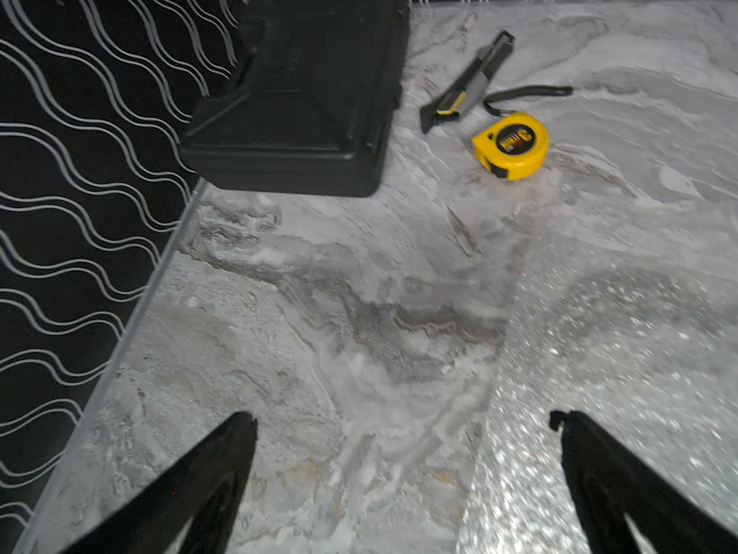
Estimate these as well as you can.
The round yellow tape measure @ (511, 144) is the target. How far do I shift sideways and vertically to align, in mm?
right by 92 mm, then up by 43 mm
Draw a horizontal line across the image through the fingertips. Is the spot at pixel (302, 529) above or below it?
below
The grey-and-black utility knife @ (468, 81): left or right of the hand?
right
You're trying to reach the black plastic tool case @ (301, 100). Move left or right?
left
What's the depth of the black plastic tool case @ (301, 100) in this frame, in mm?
301 mm
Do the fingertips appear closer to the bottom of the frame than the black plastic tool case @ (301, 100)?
yes
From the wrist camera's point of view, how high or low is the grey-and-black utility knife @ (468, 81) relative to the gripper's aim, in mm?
up by 92 mm
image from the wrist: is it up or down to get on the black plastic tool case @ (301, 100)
up
